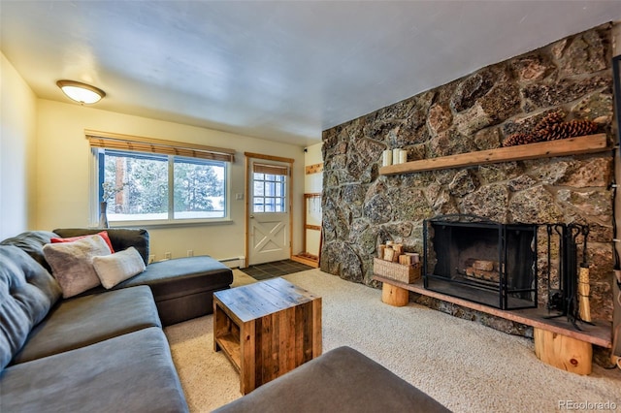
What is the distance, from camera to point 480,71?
219cm

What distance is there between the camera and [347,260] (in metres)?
3.53

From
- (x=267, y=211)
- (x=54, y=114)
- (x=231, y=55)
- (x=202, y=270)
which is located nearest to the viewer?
(x=231, y=55)

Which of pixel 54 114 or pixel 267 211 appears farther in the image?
pixel 267 211

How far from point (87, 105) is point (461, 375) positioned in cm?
472

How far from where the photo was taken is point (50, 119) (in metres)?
2.89

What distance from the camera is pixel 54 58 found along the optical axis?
2055mm

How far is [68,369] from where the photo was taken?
0.99m

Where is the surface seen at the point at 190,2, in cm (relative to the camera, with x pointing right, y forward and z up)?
(-74, 147, 126)

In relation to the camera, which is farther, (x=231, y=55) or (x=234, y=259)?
(x=234, y=259)

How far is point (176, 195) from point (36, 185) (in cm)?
145

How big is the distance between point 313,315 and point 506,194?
1.94m

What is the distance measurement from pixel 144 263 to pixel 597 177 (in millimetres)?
3913

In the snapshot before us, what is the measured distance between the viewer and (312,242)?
16.3 feet

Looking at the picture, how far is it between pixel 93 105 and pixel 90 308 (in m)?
2.72

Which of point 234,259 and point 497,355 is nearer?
point 497,355

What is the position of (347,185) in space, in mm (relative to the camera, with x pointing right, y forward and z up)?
(562, 3592, 314)

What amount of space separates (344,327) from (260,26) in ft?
8.25

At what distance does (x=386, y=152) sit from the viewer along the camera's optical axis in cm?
292

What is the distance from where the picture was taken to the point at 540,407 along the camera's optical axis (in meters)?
1.32

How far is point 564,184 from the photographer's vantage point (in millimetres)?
1821

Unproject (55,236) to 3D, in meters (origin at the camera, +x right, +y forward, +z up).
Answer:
(-2.42, 2.27, -0.28)

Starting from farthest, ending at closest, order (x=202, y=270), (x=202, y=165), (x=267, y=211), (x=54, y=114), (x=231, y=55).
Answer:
1. (x=267, y=211)
2. (x=202, y=165)
3. (x=54, y=114)
4. (x=202, y=270)
5. (x=231, y=55)
